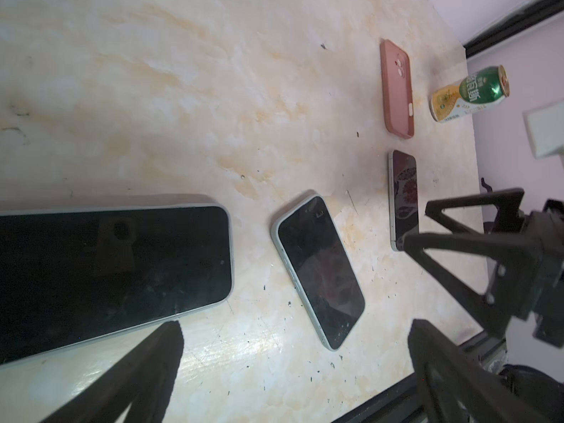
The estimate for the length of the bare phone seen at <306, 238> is 15 cm.
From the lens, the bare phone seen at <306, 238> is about 25 cm away.
